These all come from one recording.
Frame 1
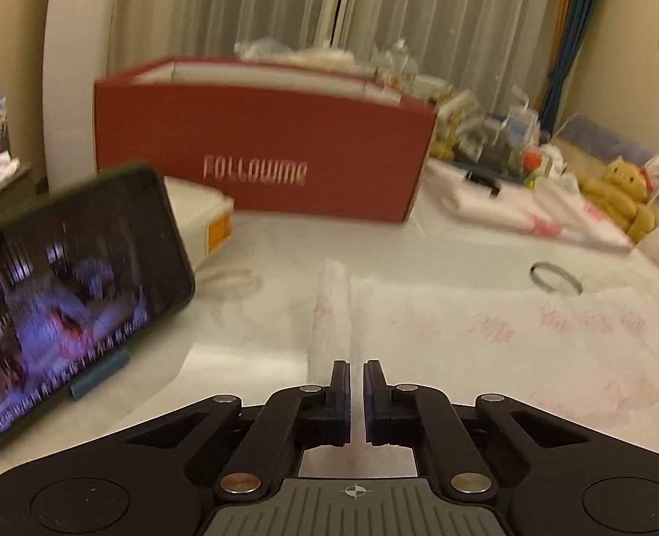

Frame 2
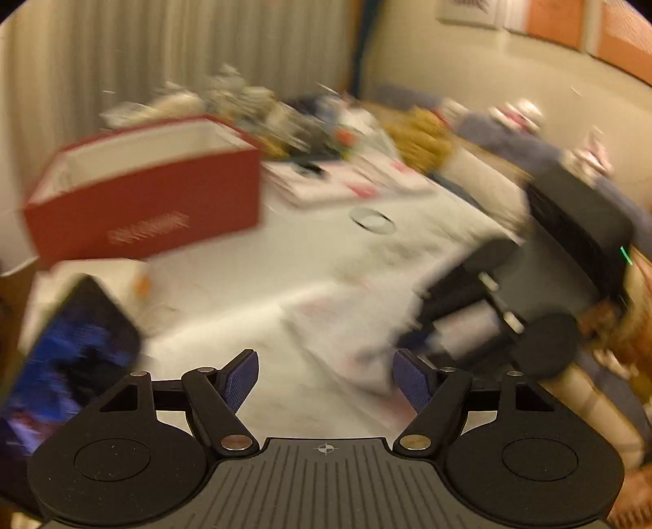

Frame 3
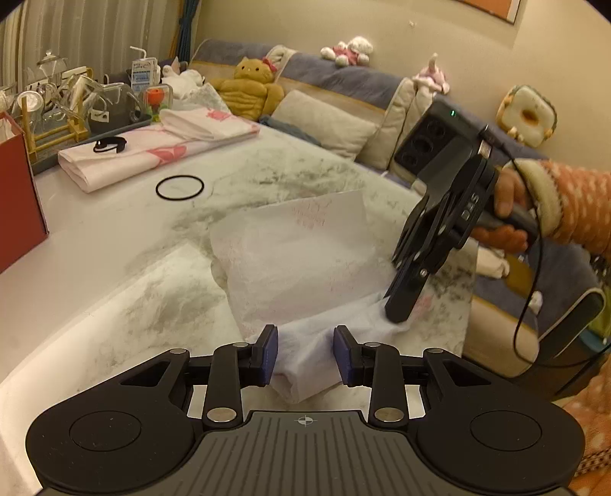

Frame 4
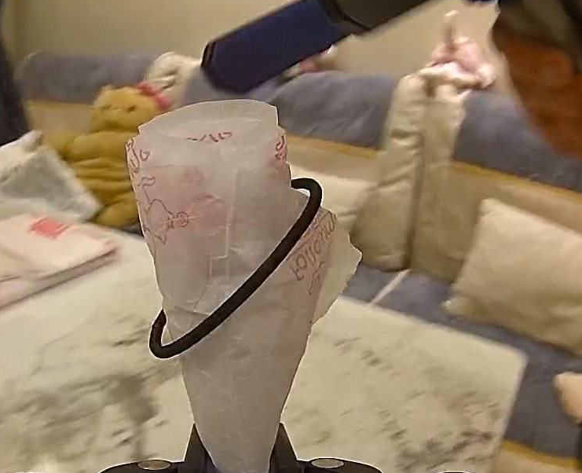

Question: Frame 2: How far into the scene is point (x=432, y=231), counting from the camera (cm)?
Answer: 41.7

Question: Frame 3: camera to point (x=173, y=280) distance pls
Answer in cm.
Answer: 19.2

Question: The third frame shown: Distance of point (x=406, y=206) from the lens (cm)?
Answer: 35.8

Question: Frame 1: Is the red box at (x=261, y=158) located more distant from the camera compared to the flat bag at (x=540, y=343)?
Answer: yes

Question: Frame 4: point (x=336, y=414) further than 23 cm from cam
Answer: yes

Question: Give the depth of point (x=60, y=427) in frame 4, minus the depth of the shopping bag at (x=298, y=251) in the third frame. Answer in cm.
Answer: 12.9

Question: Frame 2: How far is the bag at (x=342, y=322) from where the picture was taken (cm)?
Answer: 26.3

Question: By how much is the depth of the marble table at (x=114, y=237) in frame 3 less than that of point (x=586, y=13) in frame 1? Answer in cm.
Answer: 143.8

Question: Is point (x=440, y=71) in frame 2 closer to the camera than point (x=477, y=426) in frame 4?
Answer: no

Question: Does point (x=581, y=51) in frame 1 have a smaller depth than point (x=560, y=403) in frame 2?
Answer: no

